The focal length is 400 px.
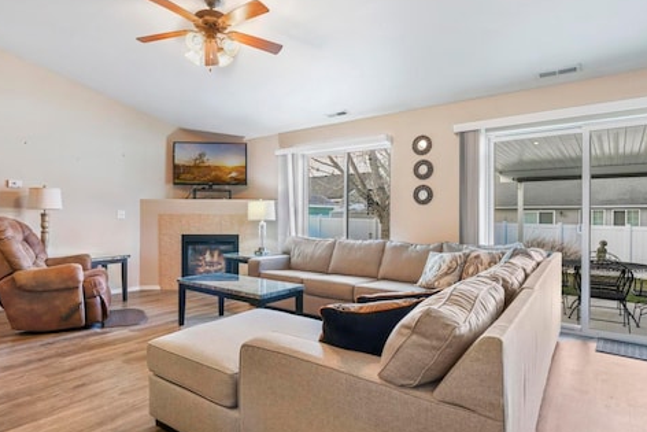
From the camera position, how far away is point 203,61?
3.05 meters

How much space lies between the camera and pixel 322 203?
19.0 ft

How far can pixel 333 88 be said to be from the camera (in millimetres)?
4289

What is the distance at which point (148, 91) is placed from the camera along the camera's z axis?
4.75m

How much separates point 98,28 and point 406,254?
374cm

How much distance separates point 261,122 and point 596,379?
4.48 metres

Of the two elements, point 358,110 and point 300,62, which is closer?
point 300,62

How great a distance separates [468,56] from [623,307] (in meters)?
2.78

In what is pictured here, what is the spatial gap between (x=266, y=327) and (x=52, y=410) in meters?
1.28

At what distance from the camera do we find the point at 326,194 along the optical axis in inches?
227

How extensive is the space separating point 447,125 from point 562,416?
9.71 feet

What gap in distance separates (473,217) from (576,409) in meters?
2.08

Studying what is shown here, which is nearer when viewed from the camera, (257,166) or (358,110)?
(358,110)

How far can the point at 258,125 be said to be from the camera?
563cm

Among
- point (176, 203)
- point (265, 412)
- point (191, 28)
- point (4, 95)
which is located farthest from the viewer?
point (176, 203)

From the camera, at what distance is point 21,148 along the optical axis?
14.2 ft

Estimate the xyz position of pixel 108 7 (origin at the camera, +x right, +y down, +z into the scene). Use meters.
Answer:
(-1.82, -1.77, 3.18)

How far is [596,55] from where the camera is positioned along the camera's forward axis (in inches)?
131

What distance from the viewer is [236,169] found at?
5.99 m

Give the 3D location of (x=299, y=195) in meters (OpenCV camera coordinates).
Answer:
(-0.37, -0.31, 5.78)

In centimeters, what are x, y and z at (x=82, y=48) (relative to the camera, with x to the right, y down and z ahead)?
(-253, -176, 392)

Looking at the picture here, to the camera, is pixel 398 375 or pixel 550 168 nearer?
pixel 398 375

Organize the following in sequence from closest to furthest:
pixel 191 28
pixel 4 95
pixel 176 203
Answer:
1. pixel 191 28
2. pixel 4 95
3. pixel 176 203
